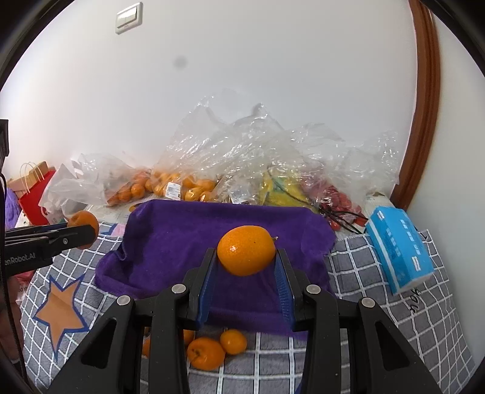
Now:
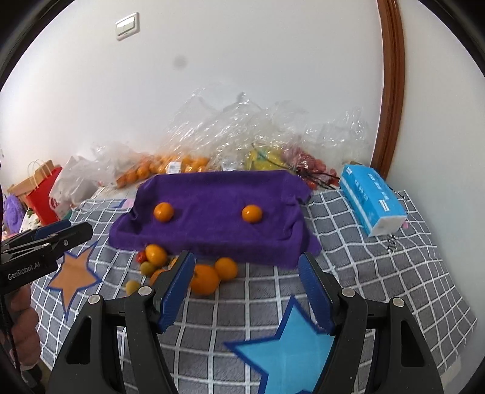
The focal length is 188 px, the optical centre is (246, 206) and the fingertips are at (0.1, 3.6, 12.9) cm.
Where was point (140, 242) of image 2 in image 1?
[130, 290]
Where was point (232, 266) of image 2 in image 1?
[241, 342]
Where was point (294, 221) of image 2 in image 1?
[316, 278]
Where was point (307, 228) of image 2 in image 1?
[330, 288]
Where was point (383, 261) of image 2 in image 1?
[404, 325]
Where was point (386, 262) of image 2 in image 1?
[408, 325]
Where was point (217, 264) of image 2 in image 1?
[222, 338]
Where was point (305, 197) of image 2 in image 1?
[329, 245]
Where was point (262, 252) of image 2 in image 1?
[278, 325]
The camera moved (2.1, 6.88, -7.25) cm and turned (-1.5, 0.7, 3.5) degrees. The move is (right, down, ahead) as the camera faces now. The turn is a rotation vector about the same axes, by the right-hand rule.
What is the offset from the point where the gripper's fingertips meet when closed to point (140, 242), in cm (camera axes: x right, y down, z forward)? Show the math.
Match in image 1: (130, 290)
Lens distortion: too large to triangulate
Depth ~ 28.7 cm
Right of the camera ~ -18.4 cm
Down from the camera ~ 6.2 cm
Offset = (right, down, depth) - fingertips = (-18.4, 6.2, 28.7) - (0.1, 3.6, 12.9) = (-18.5, 2.6, 15.8) cm
Between the fingers? no
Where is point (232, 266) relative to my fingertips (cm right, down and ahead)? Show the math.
Match in image 1: (241, 342)
Lens distortion: too large to triangulate
Depth ~ 25.3 cm
Right of the camera ~ -1.9 cm
Down from the camera ~ 8.4 cm
Offset = (right, down, depth) - fingertips = (-1.9, 8.4, 25.3) - (0.1, 3.6, 12.9) = (-2.0, 4.8, 12.4) cm
Between the fingers? no
